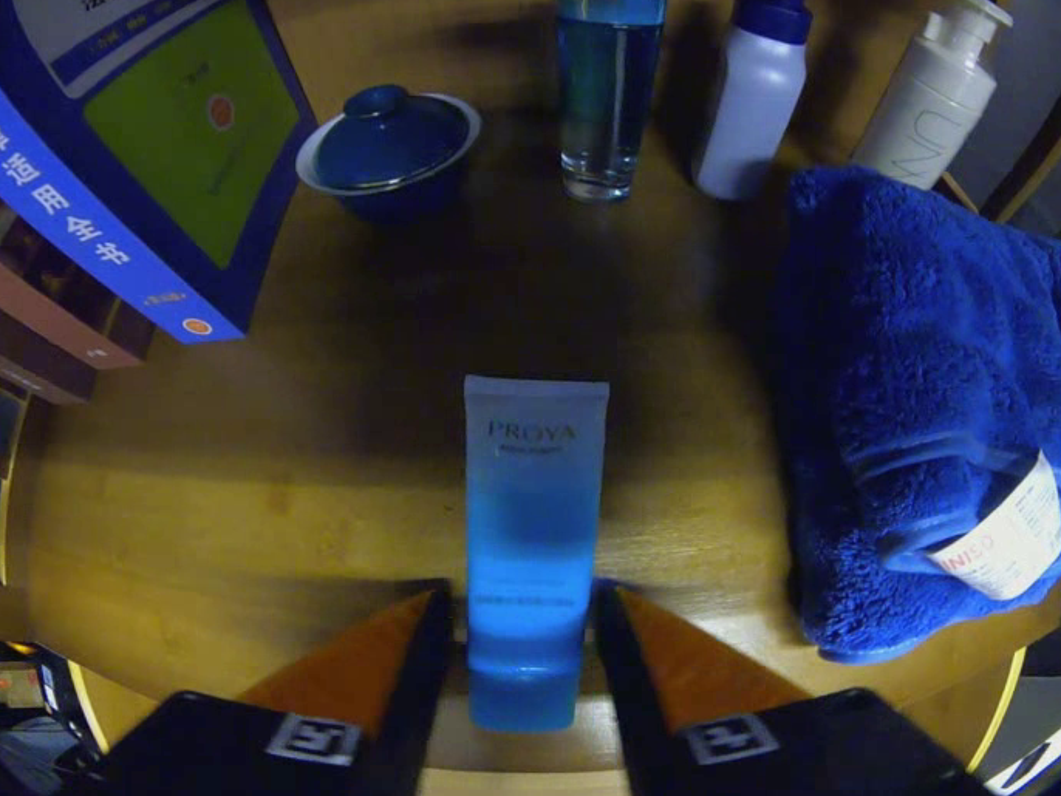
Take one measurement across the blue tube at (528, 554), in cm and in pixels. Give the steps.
Real span ≈ 3.4 cm
Opposite edges: (466, 554), (594, 554)
Span in pixels = 594 - 466 = 128 px
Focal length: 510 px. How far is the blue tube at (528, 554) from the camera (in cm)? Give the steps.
Depth = focal length * real span / span in pixels = 510 * 3.4 / 128 = 13.5 cm
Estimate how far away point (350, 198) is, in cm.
18.4
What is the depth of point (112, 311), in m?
0.169
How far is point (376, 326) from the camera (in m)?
0.190
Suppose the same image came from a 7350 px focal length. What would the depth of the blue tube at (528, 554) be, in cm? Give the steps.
Depth = focal length * real span / span in pixels = 7350 * 3.4 / 128 = 195.2 cm
